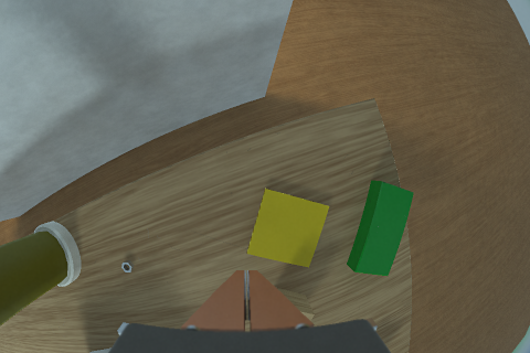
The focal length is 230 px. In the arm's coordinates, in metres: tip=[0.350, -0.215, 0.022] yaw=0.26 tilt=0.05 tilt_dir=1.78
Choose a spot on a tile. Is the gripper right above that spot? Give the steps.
Tile: pixel (287, 228)
Spot straight below the gripper: (245, 230)
Gap right in the picture ≈ 0.042 m
Gap up in the picture ≈ 0.002 m
Picture right, in the arm's axes = (cos(yaw), sin(yaw)) = (cos(0.26), sin(0.26)) = (0.966, 0.257)
Picture up, in the arm's axes = (-sin(yaw), cos(yaw)) = (-0.257, 0.966)
Move = gap right × picture right + gap up × picture up = 0.042 × (0.966, 0.257) + 0.002 × (-0.257, 0.966) = (0.040, 0.013) m
Goal = tip + move = (0.350, -0.215) + (0.040, 0.013) = (0.390, -0.202) m
Length of the move = √(0.040² + 0.013²) = 0.042 m
Lined up (within 0.02 m)? 0.042 ≥ 0.02, so no
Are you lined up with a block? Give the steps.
Block: pixel (380, 228)
Spot straight below the gripper: (245, 230)
Gap right in the picture ≈ 0.141 m
Gap up in the picture ≈ 0.002 m
Picture right, in the arm's axes = (cos(yaw), sin(yaw)) = (cos(0.26), sin(0.26)) = (0.966, 0.257)
Picture up, in the arm's axes = (-sin(yaw), cos(yaw)) = (-0.257, 0.966)
Move = gap right × picture right + gap up × picture up = 0.141 × (0.966, 0.257) + 0.002 × (-0.257, 0.966) = (0.136, 0.038) m
Goal = tip + move = (0.350, -0.215) + (0.136, 0.038) = (0.486, -0.177) m
Length of the move = √(0.136² + 0.038²) = 0.141 m
Lined up (within 0.02 m)? 0.141 ≥ 0.02, so no
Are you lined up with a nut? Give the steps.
Nut: pixel (125, 267)
Spot straight below the gripper: (245, 230)
Gap right in the picture ≈ -0.144 m
Gap up in the picture ≈ -0.047 m
Picture right, in the arm's axes = (cos(yaw), sin(yaw)) = (cos(0.26), sin(0.26)) = (0.966, 0.257)
Picture up, in the arm's axes = (-sin(yaw), cos(yaw)) = (-0.257, 0.966)
Move = gap right × picture right + gap up × picture up = -0.144 × (0.966, 0.257) + (-0.047) × (-0.257, 0.966) = (-0.127, -0.082) m
Goal = tip + move = (0.350, -0.215) + (-0.127, -0.082) = (0.223, -0.297) m
Length of the move = √((-0.127)² + (-0.082)²) = 0.151 m
Lined up (within 0.02 m)? 0.151 ≥ 0.02, so no
